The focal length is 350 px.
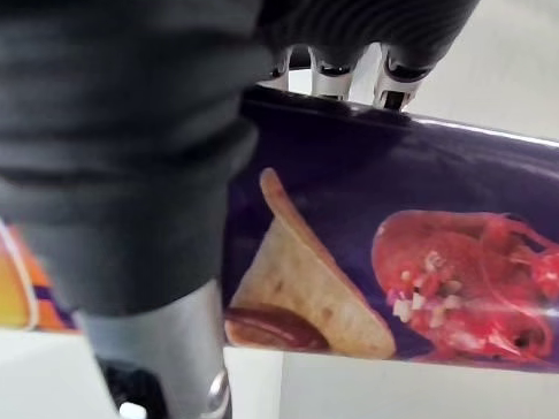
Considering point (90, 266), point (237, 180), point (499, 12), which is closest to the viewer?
point (90, 266)

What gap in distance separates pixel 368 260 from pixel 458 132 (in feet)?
0.14

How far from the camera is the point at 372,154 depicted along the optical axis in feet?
0.30

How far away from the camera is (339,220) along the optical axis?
91mm

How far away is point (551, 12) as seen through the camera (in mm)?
153

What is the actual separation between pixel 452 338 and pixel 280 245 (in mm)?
57

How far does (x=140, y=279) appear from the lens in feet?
0.20

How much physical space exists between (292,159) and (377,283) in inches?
1.63

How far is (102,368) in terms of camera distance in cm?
7.1

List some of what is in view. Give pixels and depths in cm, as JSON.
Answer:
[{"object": "can", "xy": [466, 269], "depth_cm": 9.6}]

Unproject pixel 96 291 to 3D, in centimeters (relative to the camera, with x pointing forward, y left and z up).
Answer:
(6.2, 3.3, -1.5)

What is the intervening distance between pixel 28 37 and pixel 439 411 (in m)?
0.19

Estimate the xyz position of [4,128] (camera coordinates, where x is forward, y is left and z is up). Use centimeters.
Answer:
(4.9, 3.9, 1.2)

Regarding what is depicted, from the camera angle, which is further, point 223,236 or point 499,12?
point 499,12

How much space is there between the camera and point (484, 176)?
0.316 feet

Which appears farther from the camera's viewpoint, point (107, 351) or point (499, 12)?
point (499, 12)

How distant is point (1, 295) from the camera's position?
89mm

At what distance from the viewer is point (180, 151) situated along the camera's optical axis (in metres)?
0.05
